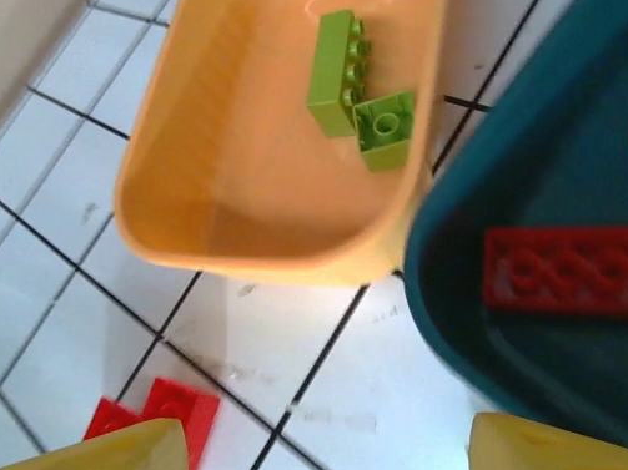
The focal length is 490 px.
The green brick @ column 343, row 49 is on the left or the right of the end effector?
right
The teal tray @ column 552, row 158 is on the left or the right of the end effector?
right
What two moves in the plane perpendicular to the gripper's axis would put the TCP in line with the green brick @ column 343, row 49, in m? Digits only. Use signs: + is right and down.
[0.013, -0.056]
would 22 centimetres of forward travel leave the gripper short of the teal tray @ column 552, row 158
nope
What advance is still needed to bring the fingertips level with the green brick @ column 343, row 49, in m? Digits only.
0.223
